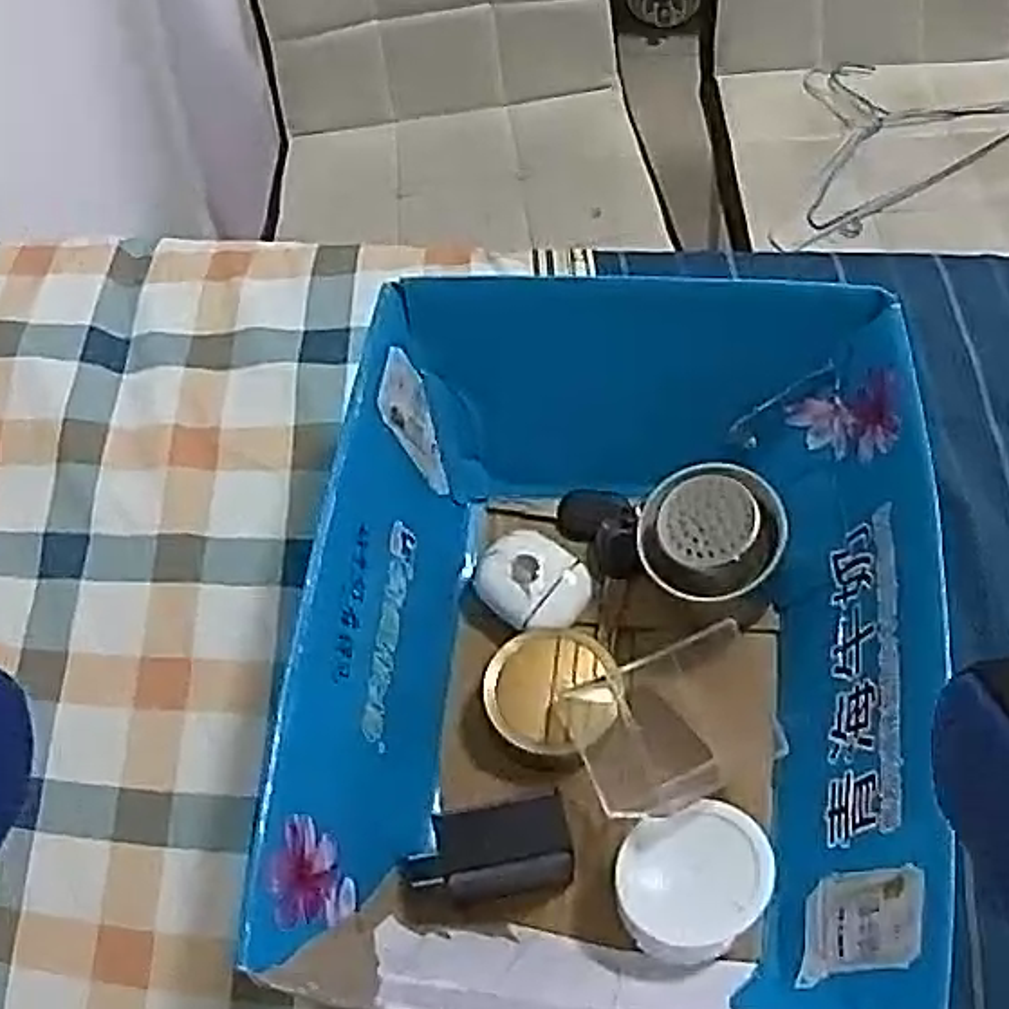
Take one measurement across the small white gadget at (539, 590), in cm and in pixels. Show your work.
True size ≈ 5.6 cm
Edges: (492, 543), (574, 625)
Apparent size = sqrt((574 - 492)^2 + (625 - 543)^2) = 116 px
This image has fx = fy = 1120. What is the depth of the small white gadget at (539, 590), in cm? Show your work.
Distance from the camera = focal length * true size / apparent size = 1120 * 5.6 / 116 = 54.1 cm
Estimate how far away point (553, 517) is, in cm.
56.6
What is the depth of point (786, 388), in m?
0.53
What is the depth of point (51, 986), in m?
0.44
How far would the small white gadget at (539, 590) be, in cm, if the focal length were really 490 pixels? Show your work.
Distance from the camera = focal length * true size / apparent size = 490 * 5.6 / 116 = 23.7 cm
